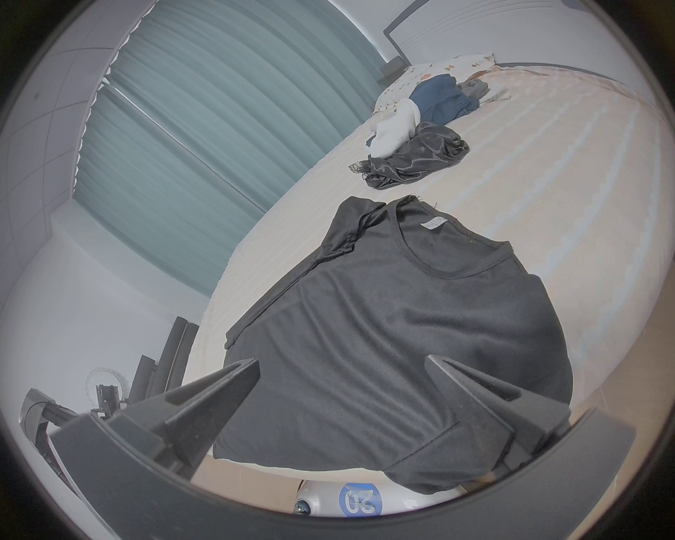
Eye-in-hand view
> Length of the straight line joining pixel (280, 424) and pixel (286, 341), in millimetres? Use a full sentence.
The distance separating pixel (280, 424) and pixel (286, 341) is roughly 137 millimetres.
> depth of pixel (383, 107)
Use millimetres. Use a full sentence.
In camera coordinates, pixel (383, 107) has a depth of 868 millimetres.
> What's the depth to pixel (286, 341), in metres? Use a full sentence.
Pixel (286, 341) is at a depth of 0.306 metres.
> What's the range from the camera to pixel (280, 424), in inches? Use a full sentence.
Seen from the camera, pixel (280, 424) lies at a depth of 8.1 inches.
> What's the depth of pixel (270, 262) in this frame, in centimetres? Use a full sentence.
Pixel (270, 262) lies at roughly 60.5 centimetres from the camera.
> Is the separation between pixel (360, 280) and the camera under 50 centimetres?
yes
